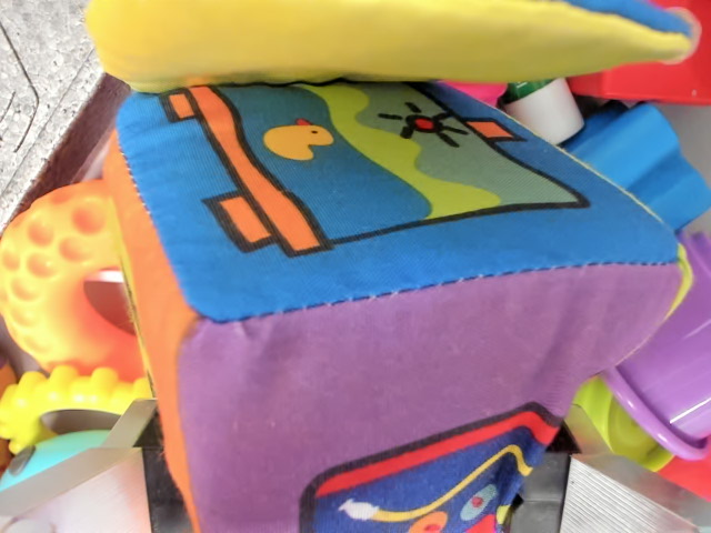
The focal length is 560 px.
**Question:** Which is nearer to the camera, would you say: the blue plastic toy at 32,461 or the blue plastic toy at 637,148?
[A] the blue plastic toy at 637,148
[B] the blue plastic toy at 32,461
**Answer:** [A] the blue plastic toy at 637,148

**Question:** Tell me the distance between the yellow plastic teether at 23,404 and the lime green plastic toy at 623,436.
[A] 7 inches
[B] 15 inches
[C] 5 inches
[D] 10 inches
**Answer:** [A] 7 inches

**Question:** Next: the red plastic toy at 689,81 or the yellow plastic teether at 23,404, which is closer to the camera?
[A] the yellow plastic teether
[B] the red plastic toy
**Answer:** [B] the red plastic toy

